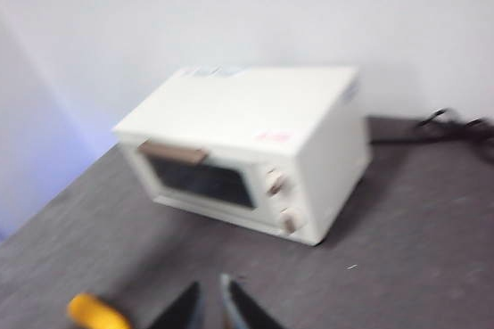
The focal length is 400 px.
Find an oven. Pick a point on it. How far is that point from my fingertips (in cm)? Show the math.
Where the fingertips would meet: at (215, 290), depth ≈ 13.4 cm
Oven: at (253, 143), depth ≈ 52.6 cm
Ahead = object depth − fingertip depth = 52.6 − 13.4 = 39.2 cm
Right of the fingertips ≈ 5.0 cm
Down from the fingertips ≈ -11.7 cm
Straight-line distance = √(ahead² + right² + down²) = √(39.2² + 5.0² + (-11.7)²) = 41.2 cm
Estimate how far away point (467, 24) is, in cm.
61.1
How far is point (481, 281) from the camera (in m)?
0.511
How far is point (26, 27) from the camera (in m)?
1.322
